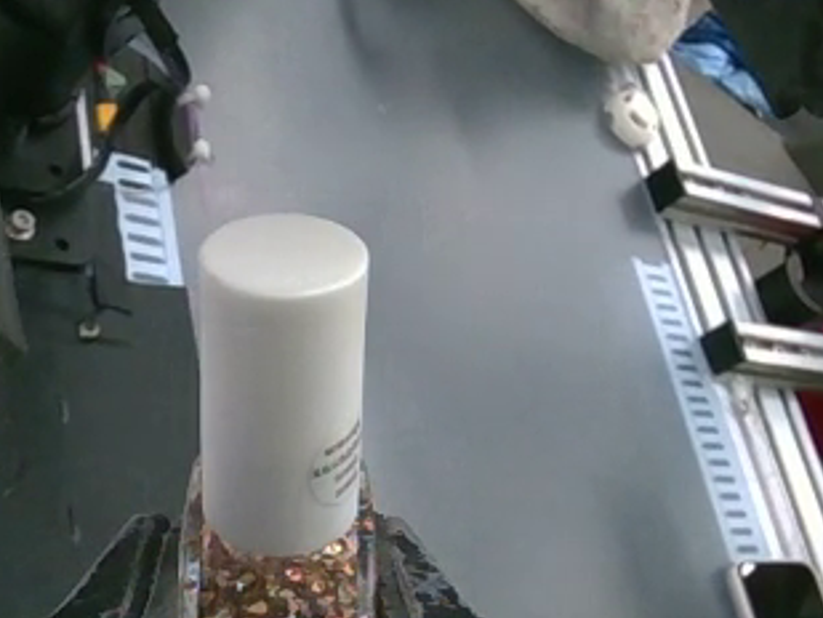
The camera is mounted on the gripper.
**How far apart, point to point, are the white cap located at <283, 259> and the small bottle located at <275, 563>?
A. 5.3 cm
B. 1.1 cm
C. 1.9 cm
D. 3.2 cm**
D

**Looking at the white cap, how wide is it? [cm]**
1.5 cm

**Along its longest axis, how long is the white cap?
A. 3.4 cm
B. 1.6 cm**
A

